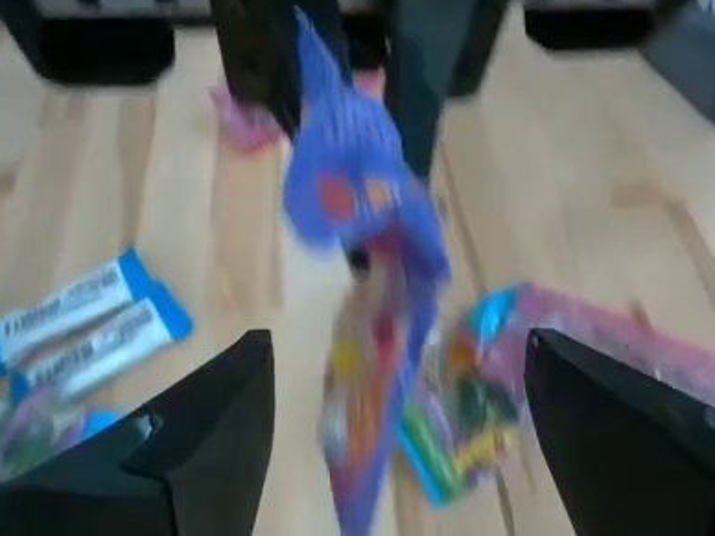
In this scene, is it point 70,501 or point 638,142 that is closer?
point 70,501

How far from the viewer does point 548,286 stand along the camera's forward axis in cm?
30.1

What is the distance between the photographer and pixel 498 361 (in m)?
0.271

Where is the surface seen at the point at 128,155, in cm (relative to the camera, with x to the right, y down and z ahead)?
(-15.1, -7.4, 39.4)

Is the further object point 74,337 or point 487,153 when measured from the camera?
point 487,153

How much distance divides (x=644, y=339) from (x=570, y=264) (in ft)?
0.170

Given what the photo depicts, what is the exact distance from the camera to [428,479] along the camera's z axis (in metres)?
0.252

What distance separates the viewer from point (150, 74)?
185 millimetres

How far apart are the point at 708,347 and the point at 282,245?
0.217 metres

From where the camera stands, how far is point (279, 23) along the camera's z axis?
134 millimetres

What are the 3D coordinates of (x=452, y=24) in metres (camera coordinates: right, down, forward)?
(0.022, -0.055, 0.136)

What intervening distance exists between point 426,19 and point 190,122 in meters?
0.304

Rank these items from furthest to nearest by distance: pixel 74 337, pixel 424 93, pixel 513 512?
pixel 74 337 > pixel 513 512 > pixel 424 93

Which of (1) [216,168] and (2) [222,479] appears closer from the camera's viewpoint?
(2) [222,479]

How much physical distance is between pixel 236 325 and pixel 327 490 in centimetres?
9.8

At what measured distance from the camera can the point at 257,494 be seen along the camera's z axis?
9.2 centimetres

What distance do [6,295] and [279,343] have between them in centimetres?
16.6

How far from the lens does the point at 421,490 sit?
0.829 ft

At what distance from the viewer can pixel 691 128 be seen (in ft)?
1.143

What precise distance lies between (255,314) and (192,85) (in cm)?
20.3

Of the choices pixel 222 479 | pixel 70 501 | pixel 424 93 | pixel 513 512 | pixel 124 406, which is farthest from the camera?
pixel 124 406

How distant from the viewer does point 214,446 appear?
6.9 centimetres

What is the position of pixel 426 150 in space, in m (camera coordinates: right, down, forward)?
(0.015, -0.025, 0.129)
